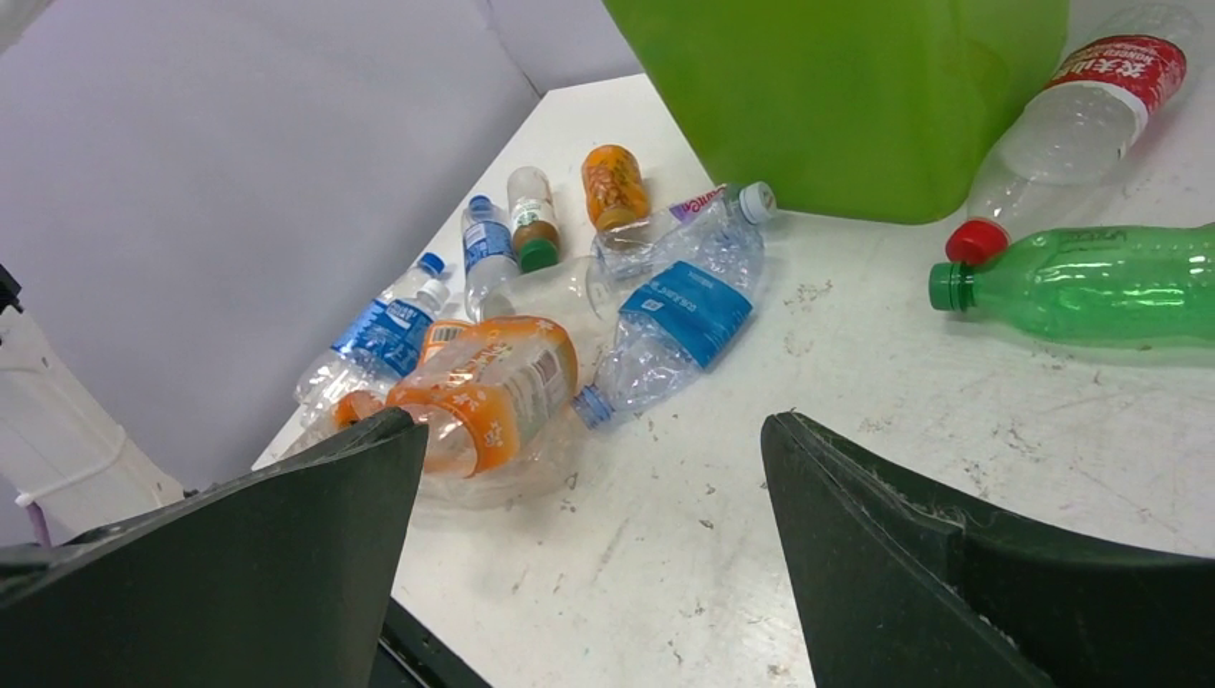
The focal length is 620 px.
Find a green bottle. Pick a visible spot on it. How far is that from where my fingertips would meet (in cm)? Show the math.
Where the fingertips would meet: pixel (590, 419), depth ≈ 14.9 cm
Green bottle: pixel (1099, 285), depth ≈ 32.0 cm
Ahead = object depth - fingertip depth = 32.0 - 14.9 = 17.1 cm
Right of the fingertips ≈ 26.2 cm
Down from the fingertips ≈ -4.8 cm
Straight-line distance = √(ahead² + right² + down²) = √(17.1² + 26.2² + (-4.8)²) = 31.7 cm
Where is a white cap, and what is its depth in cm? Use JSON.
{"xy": [757, 199], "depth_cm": 51.0}
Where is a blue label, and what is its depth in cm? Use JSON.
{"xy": [685, 300], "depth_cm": 49.0}
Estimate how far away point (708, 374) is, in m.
0.478
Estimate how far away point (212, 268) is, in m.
0.733
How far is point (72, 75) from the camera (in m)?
0.620
